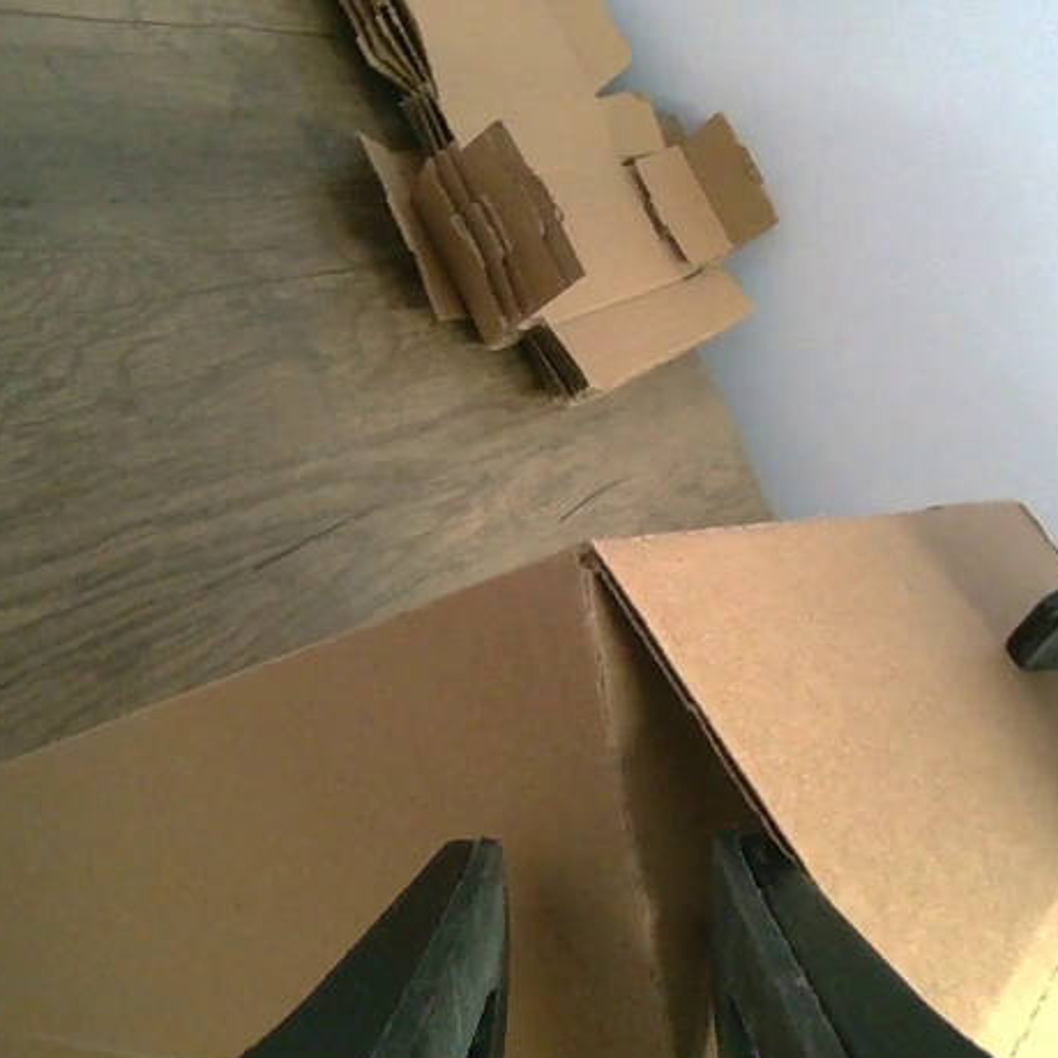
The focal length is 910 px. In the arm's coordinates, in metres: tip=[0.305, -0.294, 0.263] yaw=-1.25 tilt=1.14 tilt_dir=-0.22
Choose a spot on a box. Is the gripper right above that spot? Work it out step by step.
Box: at (150, 881)
Spot straight below the gripper: (609, 890)
Error right in the image ≈ -0.009 m
Error up in the image ≈ 0.007 m
Image right, in the arm's axes = (cos(yaw), sin(yaw)) = (cos(-1.25), sin(-1.25)) = (0.315, -0.949)
Image up, in the arm's axes = (-sin(yaw), cos(yaw)) = (0.949, 0.315)
Move = error right × image right + error up × image up = -0.009 × (0.315, -0.949) + 0.007 × (0.949, 0.315) = (0.004, 0.011) m
New position = tip + move = (0.305, -0.294) + (0.004, 0.011) = (0.309, -0.283) m
Length of the move = √(0.004² + 0.011²) = 0.012 m
Lined up (within 0.02 m)? 0.012 < 0.02, so yes
